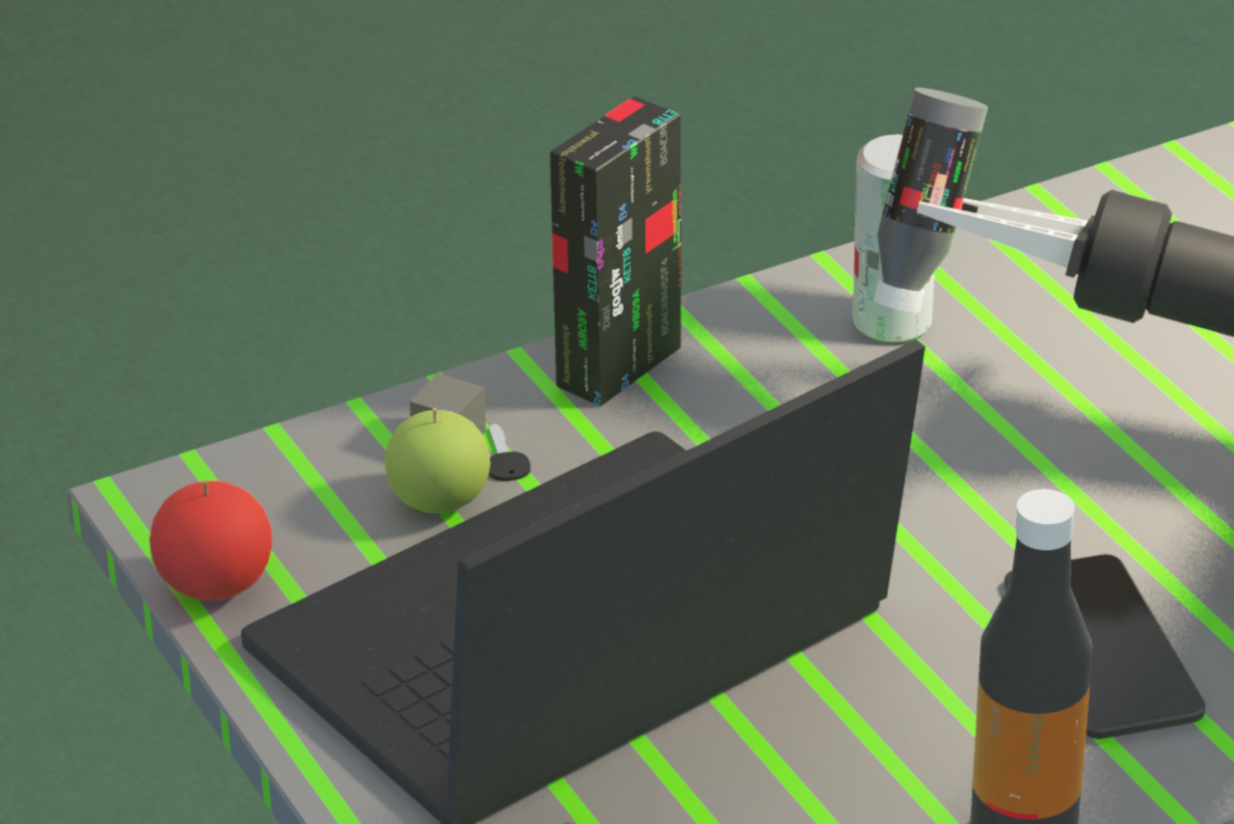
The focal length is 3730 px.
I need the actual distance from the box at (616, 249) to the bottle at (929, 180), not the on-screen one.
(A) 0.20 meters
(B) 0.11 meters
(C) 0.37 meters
(A) 0.20 meters
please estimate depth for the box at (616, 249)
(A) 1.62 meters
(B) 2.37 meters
(B) 2.37 meters
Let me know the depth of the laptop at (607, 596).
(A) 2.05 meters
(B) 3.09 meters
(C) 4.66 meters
(A) 2.05 meters
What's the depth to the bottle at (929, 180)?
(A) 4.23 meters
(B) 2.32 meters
(B) 2.32 meters
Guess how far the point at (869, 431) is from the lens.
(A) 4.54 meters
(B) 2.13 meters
(B) 2.13 meters
